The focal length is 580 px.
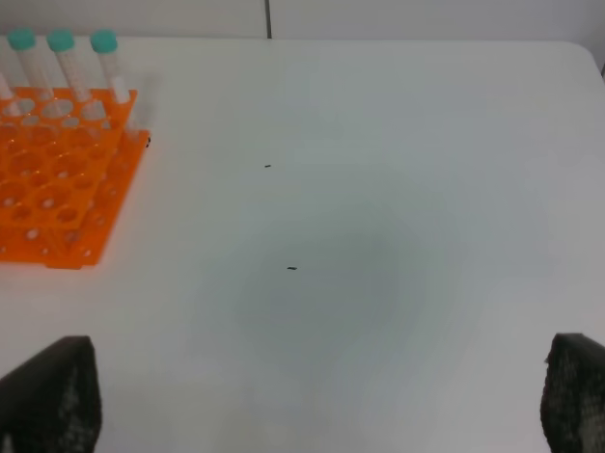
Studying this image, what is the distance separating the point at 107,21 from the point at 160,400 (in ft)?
1.653

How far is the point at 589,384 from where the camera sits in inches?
4.04

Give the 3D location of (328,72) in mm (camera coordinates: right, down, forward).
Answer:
(29, -172, 654)

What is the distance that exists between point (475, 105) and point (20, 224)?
17.27 inches

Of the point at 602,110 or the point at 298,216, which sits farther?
the point at 602,110

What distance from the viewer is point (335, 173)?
542 mm

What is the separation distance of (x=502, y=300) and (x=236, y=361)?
0.203 metres

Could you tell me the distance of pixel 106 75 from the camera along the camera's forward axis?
0.503 metres

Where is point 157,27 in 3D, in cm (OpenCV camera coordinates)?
(-17.6, -24.2, 71.2)

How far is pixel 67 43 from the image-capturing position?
1.613 feet

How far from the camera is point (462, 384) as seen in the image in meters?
0.396

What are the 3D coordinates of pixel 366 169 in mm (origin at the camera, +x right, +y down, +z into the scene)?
(60, -54, 545)

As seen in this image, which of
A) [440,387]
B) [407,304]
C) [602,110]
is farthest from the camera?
[602,110]

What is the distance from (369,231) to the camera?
491 mm

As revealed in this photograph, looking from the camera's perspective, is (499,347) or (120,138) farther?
(120,138)

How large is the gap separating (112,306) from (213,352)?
0.303ft

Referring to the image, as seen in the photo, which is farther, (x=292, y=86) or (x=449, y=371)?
(x=292, y=86)

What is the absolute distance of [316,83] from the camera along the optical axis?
64.2cm

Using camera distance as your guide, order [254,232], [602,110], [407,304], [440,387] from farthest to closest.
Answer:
[602,110], [254,232], [407,304], [440,387]

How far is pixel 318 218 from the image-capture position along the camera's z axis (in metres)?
0.504

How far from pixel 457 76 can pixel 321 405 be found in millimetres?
407

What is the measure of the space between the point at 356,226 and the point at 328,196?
44 mm

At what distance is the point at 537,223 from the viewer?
0.490m
